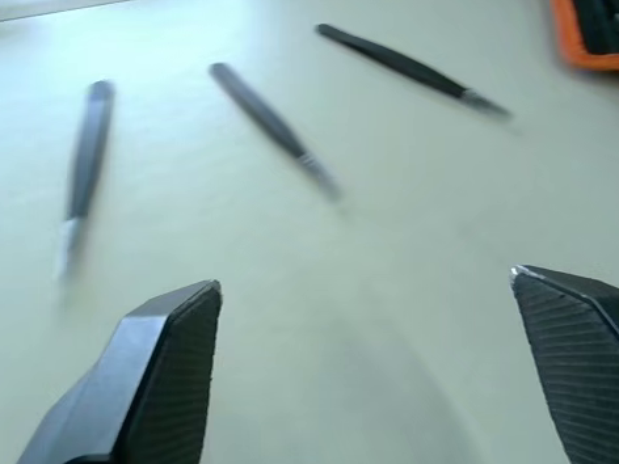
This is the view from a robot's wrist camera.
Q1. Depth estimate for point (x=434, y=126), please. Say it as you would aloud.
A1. twenty-two centimetres

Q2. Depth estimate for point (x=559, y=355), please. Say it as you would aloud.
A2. eight centimetres

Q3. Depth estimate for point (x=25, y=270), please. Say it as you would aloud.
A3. sixteen centimetres

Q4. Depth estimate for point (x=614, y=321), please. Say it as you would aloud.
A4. seven centimetres

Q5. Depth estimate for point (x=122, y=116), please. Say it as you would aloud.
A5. twenty-three centimetres

